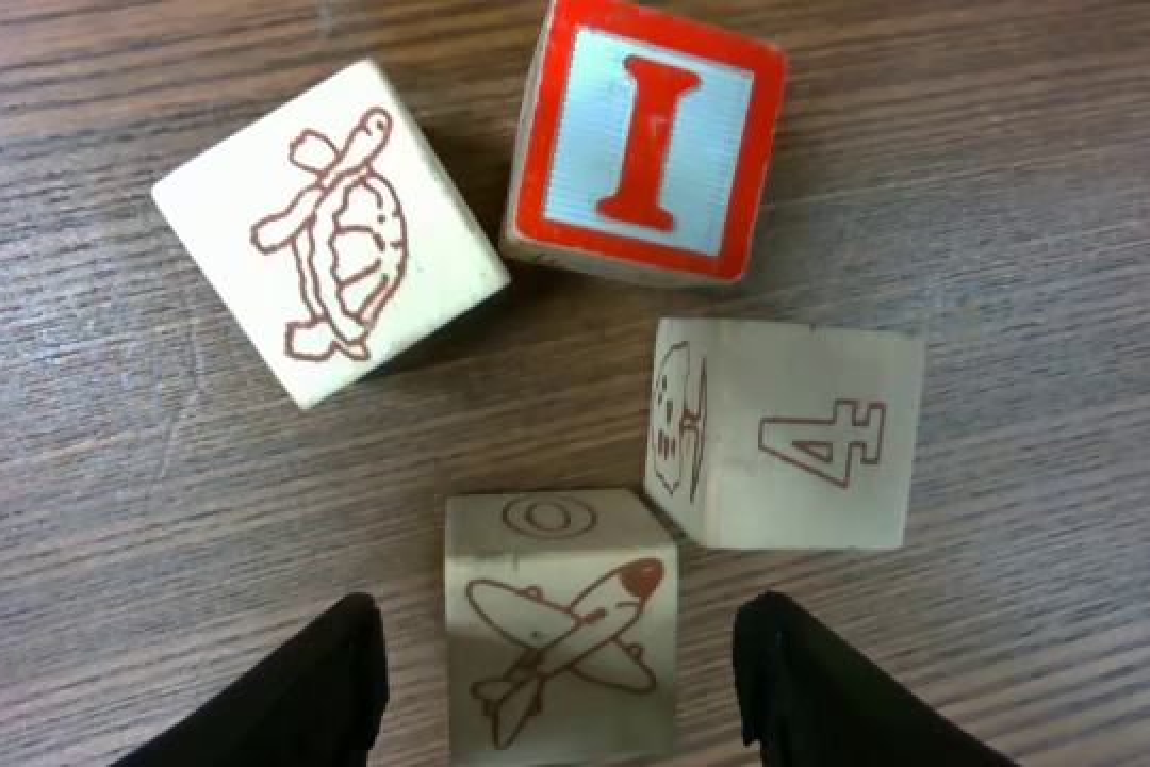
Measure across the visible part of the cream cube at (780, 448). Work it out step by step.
Real size: about 2.9 cm
Opposite edges: (772, 547), (792, 325)
Apparent size = sqrt((792 - 772)^2 + (547 - 325)^2) = 223 px
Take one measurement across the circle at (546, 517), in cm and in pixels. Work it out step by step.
Real size: about 1.4 cm
Opposite edges: (503, 517), (597, 517)
Apparent size = 597 - 503 = 94 px
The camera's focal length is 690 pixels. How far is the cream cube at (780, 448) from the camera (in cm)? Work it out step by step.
Depth = focal length * real size / apparent size = 690 * 2.9 / 223 = 9.0 cm
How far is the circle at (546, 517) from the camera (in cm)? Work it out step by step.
Depth = focal length * real size / apparent size = 690 * 1.4 / 94 = 10.3 cm
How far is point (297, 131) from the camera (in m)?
0.077
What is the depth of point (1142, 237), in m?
0.130
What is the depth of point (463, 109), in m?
0.108
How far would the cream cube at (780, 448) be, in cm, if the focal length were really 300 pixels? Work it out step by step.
Depth = focal length * real size / apparent size = 300 * 2.9 / 223 = 3.9 cm
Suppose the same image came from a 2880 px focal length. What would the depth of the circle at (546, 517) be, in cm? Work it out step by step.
Depth = focal length * real size / apparent size = 2880 * 1.4 / 94 = 42.9 cm
